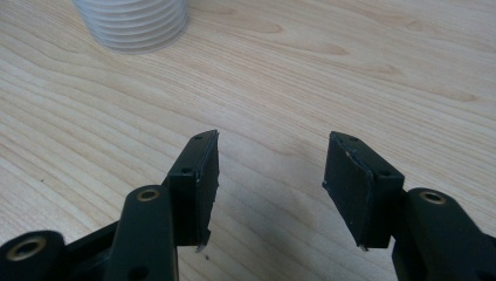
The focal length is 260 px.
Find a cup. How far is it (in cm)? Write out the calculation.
Position in the image: (133, 26)
Endpoints: (87, 26), (185, 26)
Span in pixels = 185 - 87 = 98 px
Real span ≈ 6.2 cm
Distance from the camera = focal length * real span / span in pixels = 260 * 6.2 / 98 = 16.4 cm
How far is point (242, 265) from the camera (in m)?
0.106
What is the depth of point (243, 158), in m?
0.132
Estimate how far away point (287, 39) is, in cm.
18.3
